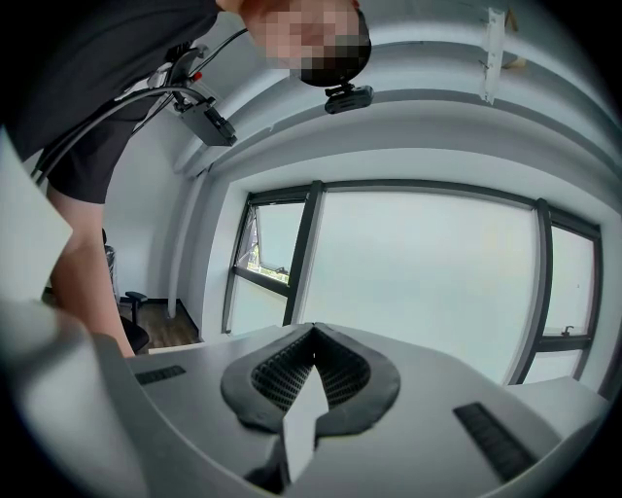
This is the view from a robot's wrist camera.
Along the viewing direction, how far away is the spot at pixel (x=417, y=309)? ~69.6 cm
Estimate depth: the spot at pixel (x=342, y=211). ~102.0 cm
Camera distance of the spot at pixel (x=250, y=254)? ~161.7 cm
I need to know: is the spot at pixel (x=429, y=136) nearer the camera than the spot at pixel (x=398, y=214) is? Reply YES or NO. YES
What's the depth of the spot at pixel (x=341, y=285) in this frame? ~94.7 cm
